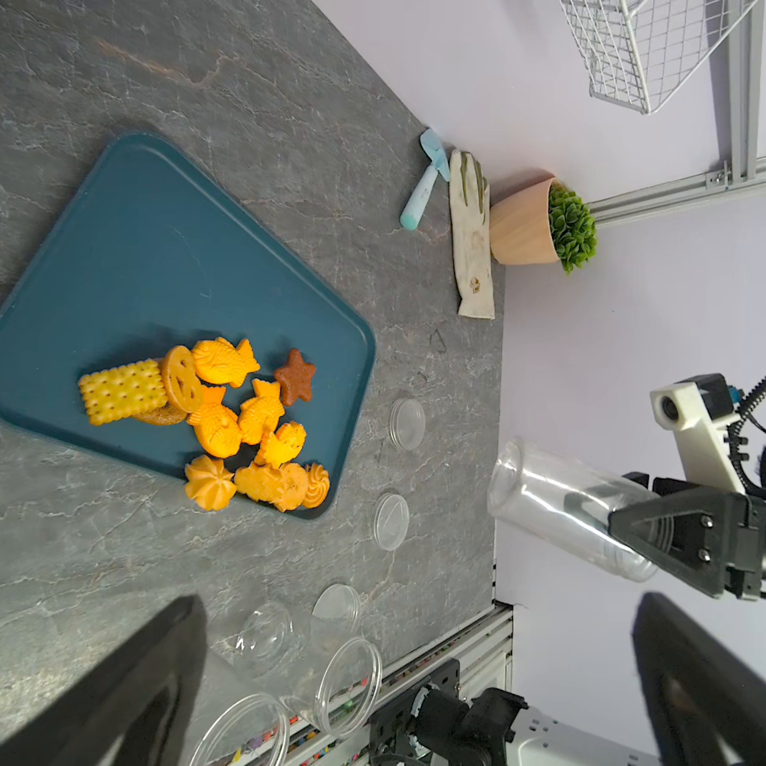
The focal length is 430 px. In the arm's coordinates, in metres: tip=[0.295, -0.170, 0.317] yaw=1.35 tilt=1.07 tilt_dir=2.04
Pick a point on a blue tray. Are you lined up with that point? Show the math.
Blue tray: at (155, 269)
Spot straight below the gripper: (16, 503)
Offset right in the picture ≈ 0.064 m
Offset up in the picture ≈ 0.156 m
Picture right, in the arm's axes = (cos(yaw), sin(yaw)) = (cos(1.35), sin(1.35)) = (0.219, 0.976)
Picture up, in the arm's axes = (-sin(yaw), cos(yaw)) = (-0.976, 0.219)
Move = offset right · picture right + offset up · picture up = 0.064 · (0.219, 0.976) + 0.156 · (-0.976, 0.219) = (-0.138, 0.097) m
New position = tip + move = (0.295, -0.170) + (-0.138, 0.097) = (0.157, -0.073) m
Length of the move = √((-0.138)² + 0.097²) = 0.169 m
Lined up (within 0.02 m)? 0.169 ≥ 0.02, so no
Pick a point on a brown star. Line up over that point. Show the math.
Brown star: at (295, 376)
Spot straight below the gripper: (16, 503)
Offset right in the picture ≈ 0.189 m
Offset up in the picture ≈ 0.091 m
Picture right, in the arm's axes = (cos(yaw), sin(yaw)) = (cos(1.35), sin(1.35)) = (0.219, 0.976)
Picture up, in the arm's axes = (-sin(yaw), cos(yaw)) = (-0.976, 0.219)
Move = offset right · picture right + offset up · picture up = 0.189 · (0.219, 0.976) + 0.091 · (-0.976, 0.219) = (-0.047, 0.204) m
New position = tip + move = (0.295, -0.170) + (-0.047, 0.204) = (0.248, 0.034) m
Length of the move = √((-0.047)² + 0.204²) = 0.209 m
Lined up to begin with (within 0.02 m)? 0.209 ≥ 0.02, so no
